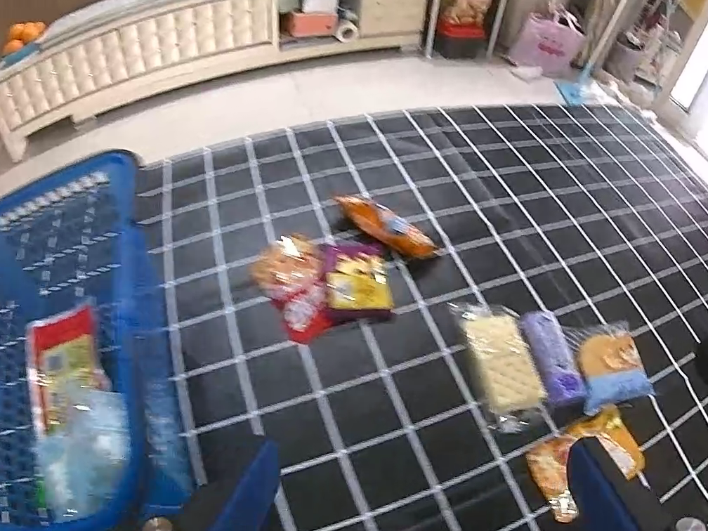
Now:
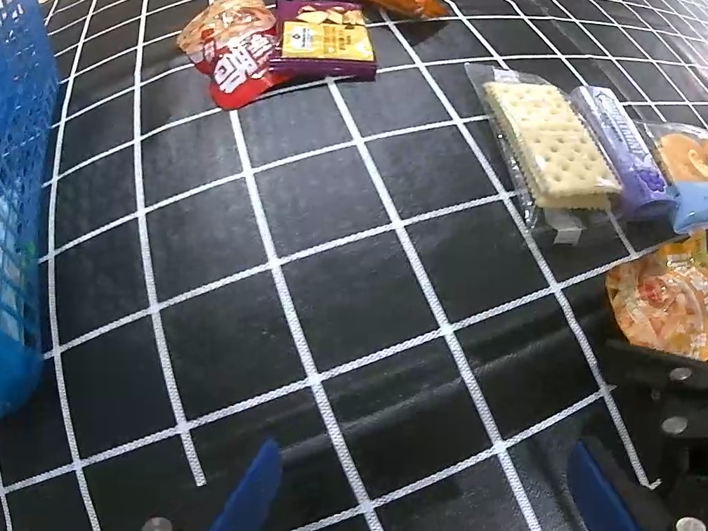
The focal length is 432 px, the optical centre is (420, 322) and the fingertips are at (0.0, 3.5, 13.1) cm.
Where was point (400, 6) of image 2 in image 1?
[406, 251]
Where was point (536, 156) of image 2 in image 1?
[490, 381]
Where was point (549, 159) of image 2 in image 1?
[499, 381]
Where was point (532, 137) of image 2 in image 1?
[489, 366]
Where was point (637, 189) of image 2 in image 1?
[557, 392]
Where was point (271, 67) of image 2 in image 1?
[325, 314]
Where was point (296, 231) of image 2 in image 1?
[349, 433]
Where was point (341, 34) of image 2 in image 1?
[367, 285]
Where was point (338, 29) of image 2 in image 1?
[365, 280]
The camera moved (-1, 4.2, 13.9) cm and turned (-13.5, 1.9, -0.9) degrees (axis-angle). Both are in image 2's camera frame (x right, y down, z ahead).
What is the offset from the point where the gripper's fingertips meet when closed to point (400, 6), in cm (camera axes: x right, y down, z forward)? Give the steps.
In image 1: (406, 251)
Lens distortion: too large to triangulate
Depth by eye ≈ 20.7 cm
Right of the camera ≈ -1.2 cm
Down from the camera ≈ -18.9 cm
Offset = (right, down, depth) - fingertips = (-1.2, -18.9, 20.7) - (0.0, 3.5, 13.1) = (-1.2, -22.4, 7.6) cm
Would closing now pinch that exact spot? no
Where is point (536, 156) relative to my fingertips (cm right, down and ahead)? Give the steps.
In image 1: (490, 381)
Lens distortion: too large to triangulate
Depth by eye ≈ 17.6 cm
Right of the camera ≈ 5.1 cm
Down from the camera ≈ -7.3 cm
Offset = (right, down, depth) - fingertips = (5.1, -7.3, 17.6) - (0.0, 3.5, 13.1) = (5.1, -10.8, 4.5) cm
Would closing now pinch that exact spot? no
